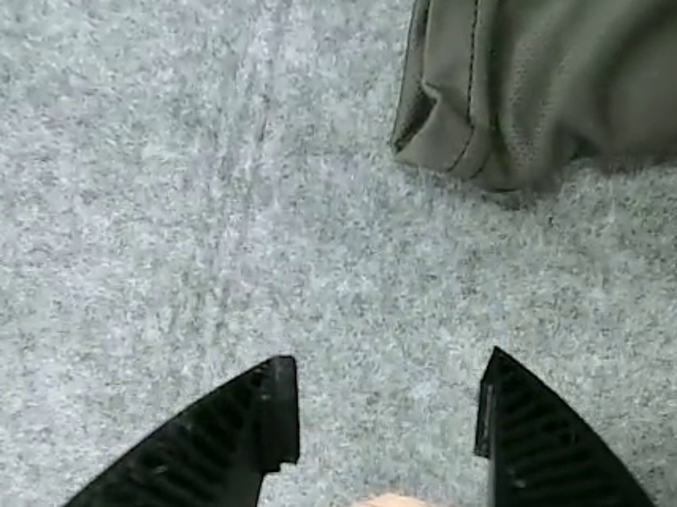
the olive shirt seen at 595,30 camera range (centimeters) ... 16.0
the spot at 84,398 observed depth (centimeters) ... 20.9
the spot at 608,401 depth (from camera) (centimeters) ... 19.7
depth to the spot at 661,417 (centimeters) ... 19.7
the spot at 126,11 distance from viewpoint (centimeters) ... 18.4
